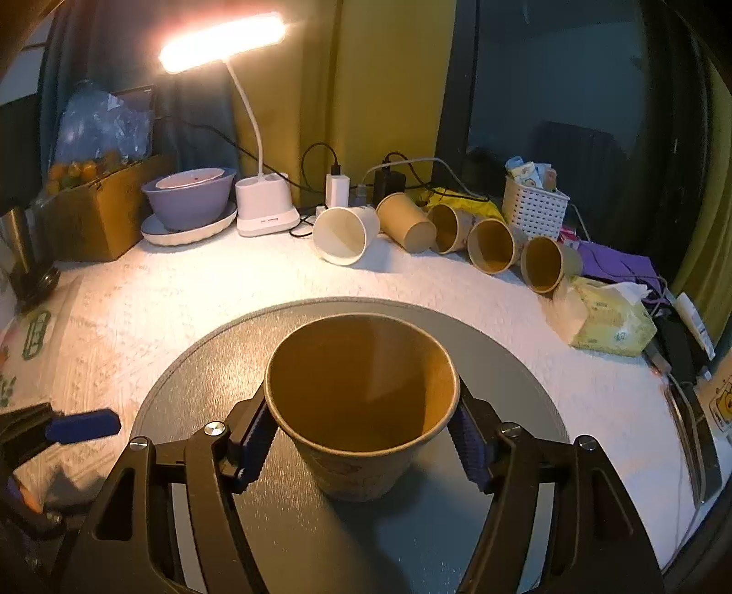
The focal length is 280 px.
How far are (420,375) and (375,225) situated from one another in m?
0.266

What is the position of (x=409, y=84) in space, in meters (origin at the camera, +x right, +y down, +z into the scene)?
(0.074, -0.336, 0.342)

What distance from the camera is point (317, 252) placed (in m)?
0.370

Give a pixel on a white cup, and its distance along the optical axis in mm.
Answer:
(344, 236), 339 mm

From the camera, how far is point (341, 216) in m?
0.326

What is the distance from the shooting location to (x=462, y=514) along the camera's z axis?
11.6 cm

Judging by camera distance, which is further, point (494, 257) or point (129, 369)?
point (494, 257)

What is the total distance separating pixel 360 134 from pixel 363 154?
0.114ft

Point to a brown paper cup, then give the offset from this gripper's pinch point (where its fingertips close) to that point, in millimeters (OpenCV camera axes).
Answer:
(361, 411), offset (-1, 25, 16)

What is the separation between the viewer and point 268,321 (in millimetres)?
246

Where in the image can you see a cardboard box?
(95, 215)

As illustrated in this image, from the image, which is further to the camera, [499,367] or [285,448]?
[499,367]

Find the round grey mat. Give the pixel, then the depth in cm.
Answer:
(502, 347), 23.3 cm

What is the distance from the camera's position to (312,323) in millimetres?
121

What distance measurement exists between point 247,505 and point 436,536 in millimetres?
104

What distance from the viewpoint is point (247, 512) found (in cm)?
11.2

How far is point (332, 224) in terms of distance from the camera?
33.7 centimetres

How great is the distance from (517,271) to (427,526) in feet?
1.163

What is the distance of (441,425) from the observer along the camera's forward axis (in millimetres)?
80

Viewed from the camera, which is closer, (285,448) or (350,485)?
(350,485)

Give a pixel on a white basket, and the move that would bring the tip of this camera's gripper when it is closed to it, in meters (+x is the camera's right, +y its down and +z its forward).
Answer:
[532, 208], offset (0.271, -0.182, 0.244)

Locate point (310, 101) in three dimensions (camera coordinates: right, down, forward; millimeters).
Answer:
(-82, -315, 362)

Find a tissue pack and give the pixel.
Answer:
(608, 320)
